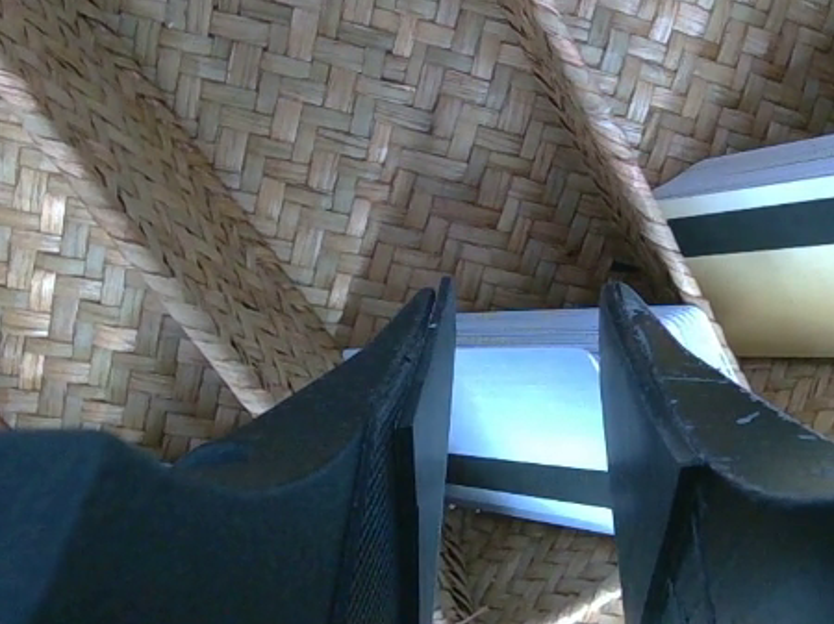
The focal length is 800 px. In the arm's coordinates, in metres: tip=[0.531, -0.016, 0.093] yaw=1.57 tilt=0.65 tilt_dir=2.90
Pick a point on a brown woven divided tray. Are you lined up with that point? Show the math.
Brown woven divided tray: at (230, 41)
Where the gripper would land if lowered vertically: (476, 209)
Error right in the picture ~ -0.060 m
Error up in the picture ~ 0.045 m
Picture right, in the arm's axes = (cos(yaw), sin(yaw)) = (cos(1.57), sin(1.57)) = (0.001, 1.000)
Picture up, in the arm's axes = (-sin(yaw), cos(yaw)) = (-1.000, 0.001)
Move = error right * picture right + error up * picture up = -0.060 * (0.001, 1.000) + 0.045 * (-1.000, 0.001) = (-0.045, -0.060) m
Target = tip + move = (0.531, -0.016) + (-0.045, -0.060) = (0.486, -0.076) m
Length of the move = sqrt((-0.045)**2 + (-0.060)**2) = 0.075 m
Lined up (within 0.02 m)? 0.075 >= 0.02, so no
